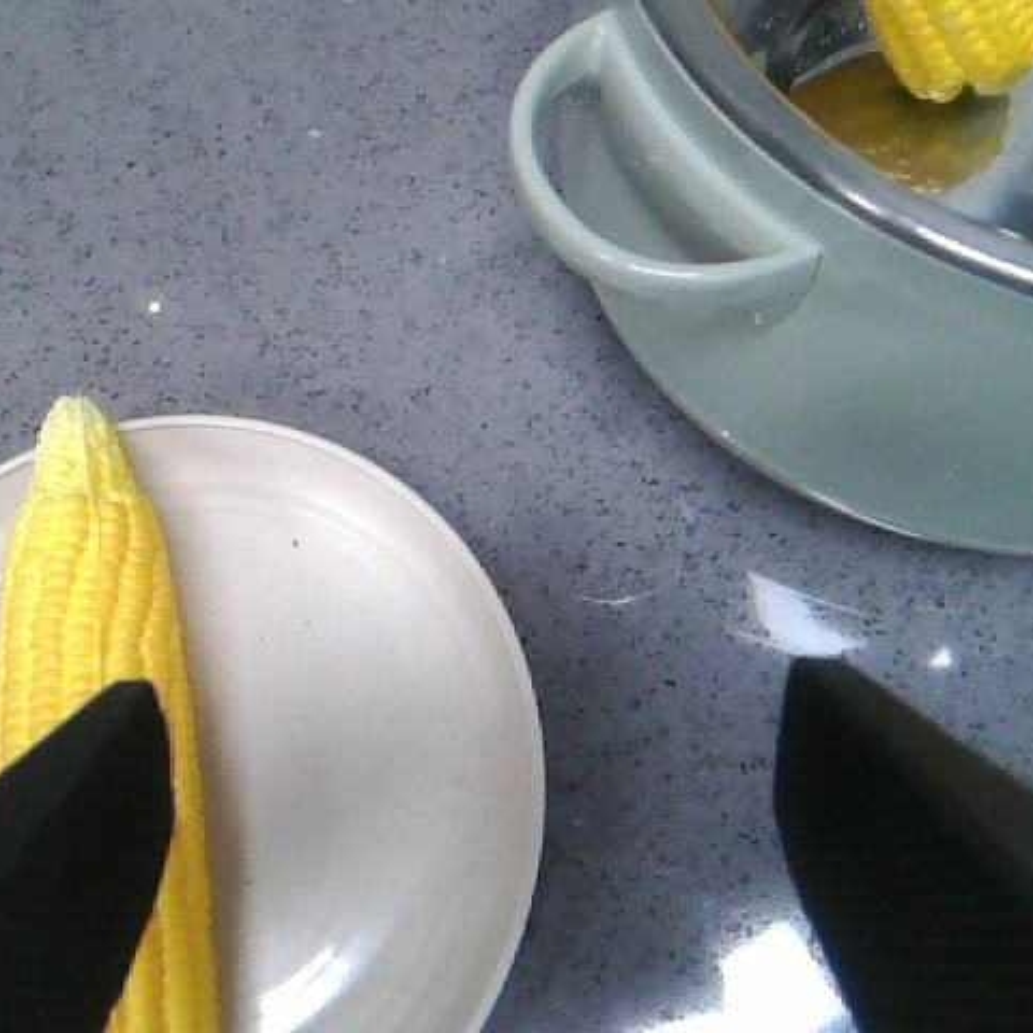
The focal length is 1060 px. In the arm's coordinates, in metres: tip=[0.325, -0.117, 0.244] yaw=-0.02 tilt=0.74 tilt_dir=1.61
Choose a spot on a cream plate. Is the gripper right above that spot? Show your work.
Cream plate: pixel (371, 730)
Spot straight below the gripper: (499, 810)
Gap right in the image ≈ -0.034 m
Gap up in the image ≈ 0.021 m
Image right, in the arm's axes = (cos(yaw), sin(yaw)) = (cos(-0.02), sin(-0.02)) = (1.000, -0.020)
Image up, in the arm's axes = (-sin(yaw), cos(yaw)) = (0.020, 1.000)
Move = gap right * image right + gap up * image up = -0.034 * (1.000, -0.020) + 0.021 * (0.020, 1.000) = (-0.034, 0.022) m
Target = tip + move = (0.325, -0.117) + (-0.034, 0.022) = (0.291, -0.095) m
Distance to move = sqrt((-0.034)^2 + 0.022^2) = 0.040 m
Lined up (within 0.02 m)? 0.040 >= 0.02, so no
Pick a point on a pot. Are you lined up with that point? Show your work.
Pot: pixel (950, 360)
Spot straight below the gripper: (499, 810)
Gap right in the image ≈ 0.089 m
Gap up in the image ≈ 0.080 m
Image right, in the arm's axes = (cos(yaw), sin(yaw)) = (cos(-0.02), sin(-0.02)) = (1.000, -0.020)
Image up, in the arm's axes = (-sin(yaw), cos(yaw)) = (0.020, 1.000)
Move = gap right * image right + gap up * image up = 0.089 * (1.000, -0.020) + 0.080 * (0.020, 1.000) = (0.091, 0.078) m
Target = tip + move = (0.325, -0.117) + (0.091, 0.078) = (0.416, -0.039) m
Distance to move = sqrt(0.091^2 + 0.078^2) = 0.120 m
Lined up (within 0.02 m)? 0.120 >= 0.02, so no
